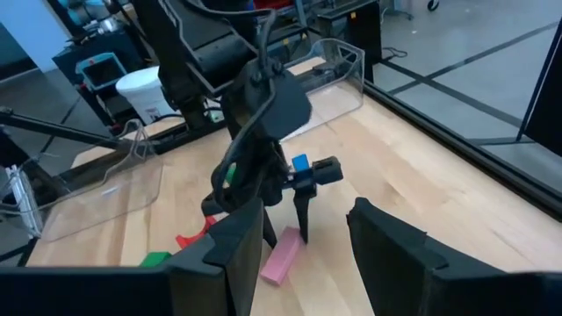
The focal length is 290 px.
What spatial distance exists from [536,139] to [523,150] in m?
0.075

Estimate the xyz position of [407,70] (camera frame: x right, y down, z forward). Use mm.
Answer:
(1001, -715, 2297)

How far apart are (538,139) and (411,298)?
1.747 metres

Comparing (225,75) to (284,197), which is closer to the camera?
(225,75)

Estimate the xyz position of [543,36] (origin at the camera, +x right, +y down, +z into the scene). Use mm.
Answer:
(1925, -906, 2092)

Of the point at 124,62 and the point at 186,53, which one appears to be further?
the point at 124,62

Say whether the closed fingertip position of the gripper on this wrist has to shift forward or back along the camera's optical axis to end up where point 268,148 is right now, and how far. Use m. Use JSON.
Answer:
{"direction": "forward", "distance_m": 0.193}

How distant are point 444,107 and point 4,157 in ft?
6.757

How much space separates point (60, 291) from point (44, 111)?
459.1 cm

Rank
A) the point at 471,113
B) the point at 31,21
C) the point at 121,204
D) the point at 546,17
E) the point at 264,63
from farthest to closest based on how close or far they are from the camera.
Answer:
1. the point at 31,21
2. the point at 546,17
3. the point at 471,113
4. the point at 121,204
5. the point at 264,63

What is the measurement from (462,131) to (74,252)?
182.2cm

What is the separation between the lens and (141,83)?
189.7 cm

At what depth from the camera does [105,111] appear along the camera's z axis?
2407mm

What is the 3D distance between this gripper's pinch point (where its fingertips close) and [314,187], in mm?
244

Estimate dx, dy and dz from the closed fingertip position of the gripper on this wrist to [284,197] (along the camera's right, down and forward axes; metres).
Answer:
(-0.008, 0.042, 0.344)

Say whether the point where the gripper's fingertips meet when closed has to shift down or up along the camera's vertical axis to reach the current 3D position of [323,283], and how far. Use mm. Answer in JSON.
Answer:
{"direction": "down", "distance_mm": 127}

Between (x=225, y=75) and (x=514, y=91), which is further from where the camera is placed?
(x=514, y=91)

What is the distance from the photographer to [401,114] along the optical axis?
1.700 feet

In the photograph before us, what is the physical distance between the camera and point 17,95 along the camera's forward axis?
399.3 centimetres

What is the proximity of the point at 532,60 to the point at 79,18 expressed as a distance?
3.334 metres

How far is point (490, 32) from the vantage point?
2.381 metres

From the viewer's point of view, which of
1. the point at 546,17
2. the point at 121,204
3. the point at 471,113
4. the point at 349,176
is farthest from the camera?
the point at 546,17

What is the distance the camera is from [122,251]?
0.457 m

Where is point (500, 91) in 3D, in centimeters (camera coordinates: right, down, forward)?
(137.0, -42.5, 178.4)

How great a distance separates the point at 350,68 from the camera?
23.14 inches

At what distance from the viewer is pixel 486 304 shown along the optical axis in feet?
0.148

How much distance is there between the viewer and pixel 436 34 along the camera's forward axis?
2.623 m
